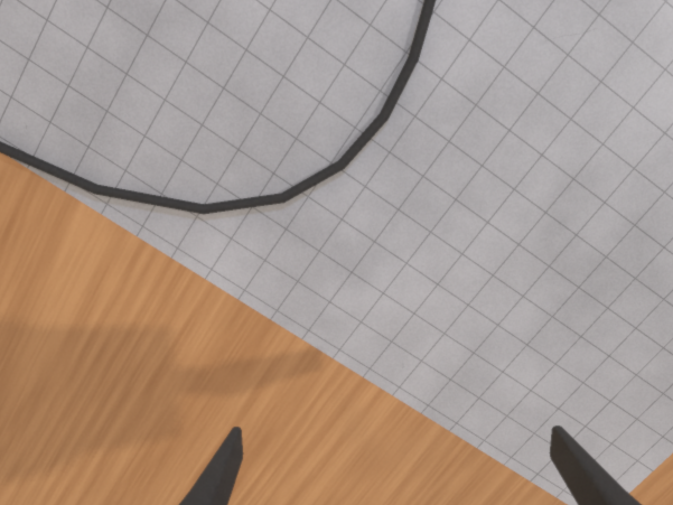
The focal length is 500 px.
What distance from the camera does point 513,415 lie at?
0.678 ft

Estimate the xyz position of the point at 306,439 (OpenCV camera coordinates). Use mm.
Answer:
(-13, 80, 213)

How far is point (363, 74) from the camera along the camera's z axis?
168mm

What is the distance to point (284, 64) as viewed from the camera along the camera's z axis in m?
0.168

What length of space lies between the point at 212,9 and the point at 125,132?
0.171ft

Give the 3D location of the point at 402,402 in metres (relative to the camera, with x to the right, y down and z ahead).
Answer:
(0.027, 0.062, 0.206)

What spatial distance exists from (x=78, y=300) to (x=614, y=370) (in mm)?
215

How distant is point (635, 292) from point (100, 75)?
21.1 cm

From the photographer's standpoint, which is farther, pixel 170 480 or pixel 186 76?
pixel 170 480

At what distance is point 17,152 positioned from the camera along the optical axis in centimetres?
17.6

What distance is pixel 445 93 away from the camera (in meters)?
0.169

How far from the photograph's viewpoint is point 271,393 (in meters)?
0.207

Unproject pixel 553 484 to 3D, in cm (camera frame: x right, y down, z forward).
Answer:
(9.5, 10.1, 21.7)

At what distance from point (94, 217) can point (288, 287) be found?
0.077 metres

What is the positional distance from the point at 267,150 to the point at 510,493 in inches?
7.08

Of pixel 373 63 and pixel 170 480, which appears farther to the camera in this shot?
pixel 170 480

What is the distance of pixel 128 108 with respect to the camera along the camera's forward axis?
0.569ft

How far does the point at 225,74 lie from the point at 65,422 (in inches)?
6.34

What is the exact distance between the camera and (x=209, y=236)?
187 mm

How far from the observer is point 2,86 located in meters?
0.172
